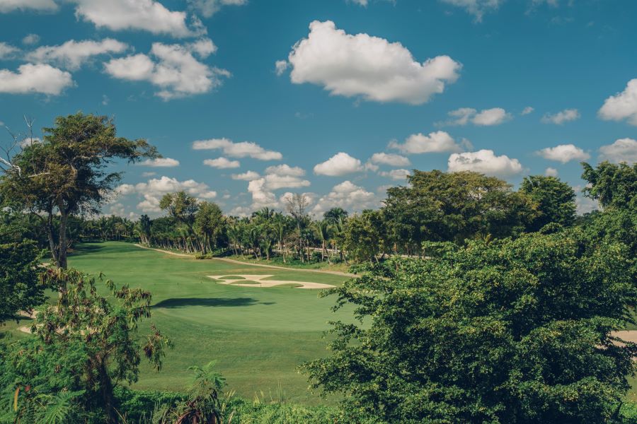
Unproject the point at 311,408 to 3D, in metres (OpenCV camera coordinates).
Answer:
(-0.26, 7.56, 15.59)

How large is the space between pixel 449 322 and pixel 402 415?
3.11m

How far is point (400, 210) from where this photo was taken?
189 ft

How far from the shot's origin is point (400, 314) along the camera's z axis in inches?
484

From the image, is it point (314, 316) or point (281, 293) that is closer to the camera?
point (314, 316)

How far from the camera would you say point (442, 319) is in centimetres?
1169

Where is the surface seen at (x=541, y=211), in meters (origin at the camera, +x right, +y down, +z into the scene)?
(34.43, -0.05, 62.88)

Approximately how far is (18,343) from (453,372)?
1405 centimetres

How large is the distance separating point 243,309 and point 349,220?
110 ft

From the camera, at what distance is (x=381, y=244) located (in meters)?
62.9

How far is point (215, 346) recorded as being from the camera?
25125mm

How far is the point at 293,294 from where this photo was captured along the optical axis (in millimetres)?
50062

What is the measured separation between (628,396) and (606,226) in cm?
1906

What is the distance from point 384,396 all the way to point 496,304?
4.59 meters

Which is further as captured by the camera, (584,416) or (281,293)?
(281,293)

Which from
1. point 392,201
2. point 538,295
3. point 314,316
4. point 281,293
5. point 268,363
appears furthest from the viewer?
point 392,201

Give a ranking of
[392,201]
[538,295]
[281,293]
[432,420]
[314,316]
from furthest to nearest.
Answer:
[392,201] > [281,293] > [314,316] > [538,295] > [432,420]

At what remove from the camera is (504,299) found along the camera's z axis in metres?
13.0

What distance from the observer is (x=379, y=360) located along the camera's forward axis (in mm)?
12867

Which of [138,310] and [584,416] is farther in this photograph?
[138,310]

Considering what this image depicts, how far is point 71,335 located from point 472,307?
13010 millimetres

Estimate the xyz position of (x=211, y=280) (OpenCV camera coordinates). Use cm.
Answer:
(-1721, 1115, 6569)

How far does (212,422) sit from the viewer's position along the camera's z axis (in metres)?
11.9
